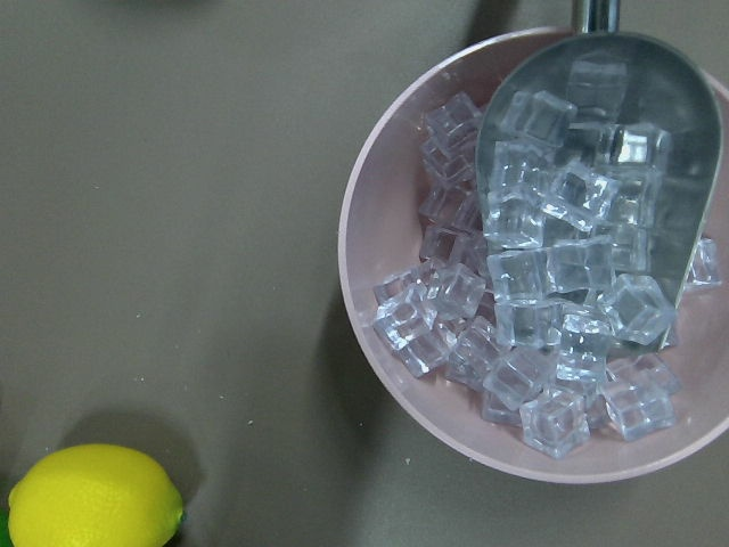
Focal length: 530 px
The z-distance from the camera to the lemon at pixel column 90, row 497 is 27cm.
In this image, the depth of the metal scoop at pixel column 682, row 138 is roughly 23cm.
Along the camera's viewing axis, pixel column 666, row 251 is 24cm out.
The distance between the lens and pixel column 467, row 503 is 31cm.
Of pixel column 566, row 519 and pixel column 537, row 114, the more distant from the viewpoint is pixel column 566, row 519.
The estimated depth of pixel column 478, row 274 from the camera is 27cm.
